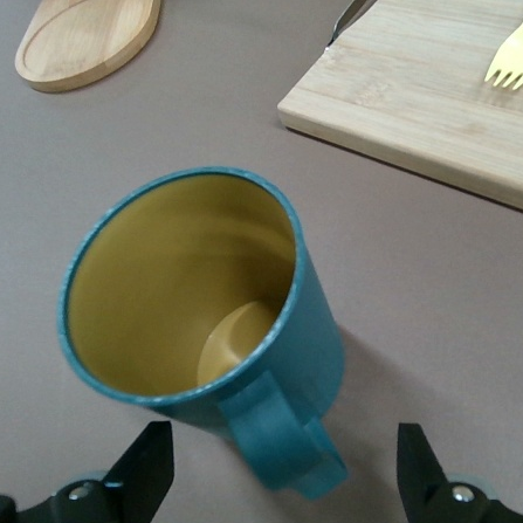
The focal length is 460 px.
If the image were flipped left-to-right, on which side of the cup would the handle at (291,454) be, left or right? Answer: left
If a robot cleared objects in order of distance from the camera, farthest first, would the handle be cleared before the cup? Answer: no
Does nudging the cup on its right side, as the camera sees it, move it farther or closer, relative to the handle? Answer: farther
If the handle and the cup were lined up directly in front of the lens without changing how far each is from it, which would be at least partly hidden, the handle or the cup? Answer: the cup
